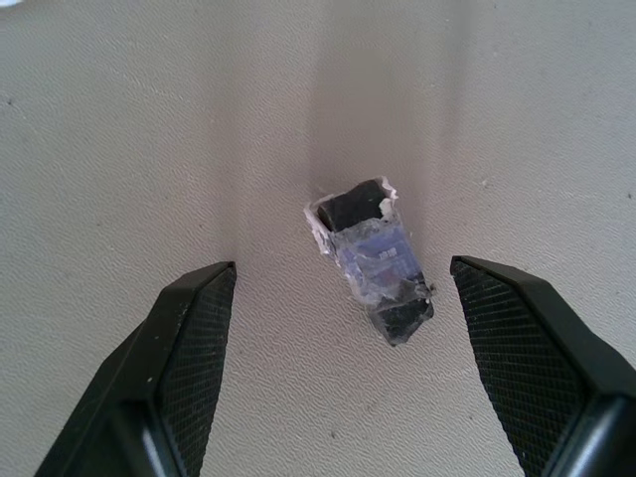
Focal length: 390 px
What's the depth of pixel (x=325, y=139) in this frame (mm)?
roughly 107 mm

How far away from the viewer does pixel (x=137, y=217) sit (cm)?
roughly 9.9 cm

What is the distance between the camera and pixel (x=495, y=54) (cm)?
roughly 11.8 cm

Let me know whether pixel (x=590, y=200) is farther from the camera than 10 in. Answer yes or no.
no

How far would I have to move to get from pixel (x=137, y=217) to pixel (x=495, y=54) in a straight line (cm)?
roughly 11.3 cm

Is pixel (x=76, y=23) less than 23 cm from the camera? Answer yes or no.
yes

